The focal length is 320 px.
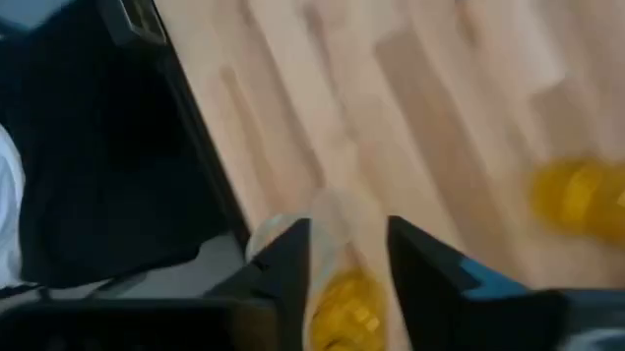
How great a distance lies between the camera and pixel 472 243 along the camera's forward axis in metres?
0.282

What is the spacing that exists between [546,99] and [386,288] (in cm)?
21.8

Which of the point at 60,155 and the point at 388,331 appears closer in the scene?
the point at 388,331

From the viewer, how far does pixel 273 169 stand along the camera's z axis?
327mm

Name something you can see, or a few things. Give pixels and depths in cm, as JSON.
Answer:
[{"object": "blurred amber vase", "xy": [344, 293], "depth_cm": 28.0}]

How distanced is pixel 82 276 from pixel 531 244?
66.9 cm

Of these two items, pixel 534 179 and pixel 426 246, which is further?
pixel 534 179

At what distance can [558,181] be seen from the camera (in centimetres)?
24.7

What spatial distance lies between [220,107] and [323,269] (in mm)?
199

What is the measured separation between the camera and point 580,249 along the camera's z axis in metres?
0.260

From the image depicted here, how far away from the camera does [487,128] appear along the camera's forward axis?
10.77 inches

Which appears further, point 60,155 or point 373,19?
point 60,155

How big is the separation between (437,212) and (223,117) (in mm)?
233

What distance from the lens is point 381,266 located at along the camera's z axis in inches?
11.97

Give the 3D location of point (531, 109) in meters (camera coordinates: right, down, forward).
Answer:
(0.186, -0.056, 0.264)

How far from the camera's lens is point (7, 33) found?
0.430 m

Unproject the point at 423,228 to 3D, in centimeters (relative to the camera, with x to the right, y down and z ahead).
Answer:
(10.3, 4.9, 29.2)

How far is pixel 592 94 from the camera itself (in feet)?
0.827
